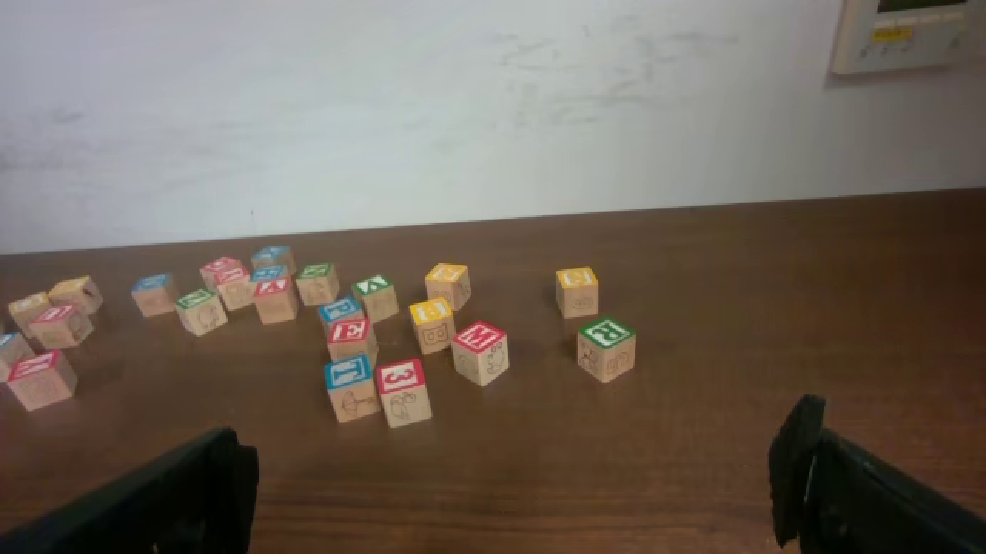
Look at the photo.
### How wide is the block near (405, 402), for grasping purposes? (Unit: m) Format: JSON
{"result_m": 0.030}

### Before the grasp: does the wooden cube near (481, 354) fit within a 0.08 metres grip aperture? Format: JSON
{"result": true}

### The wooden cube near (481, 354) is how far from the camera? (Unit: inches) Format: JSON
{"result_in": 13.8}

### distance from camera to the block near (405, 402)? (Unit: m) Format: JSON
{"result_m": 0.330}

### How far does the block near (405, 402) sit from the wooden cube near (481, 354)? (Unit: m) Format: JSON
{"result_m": 0.061}

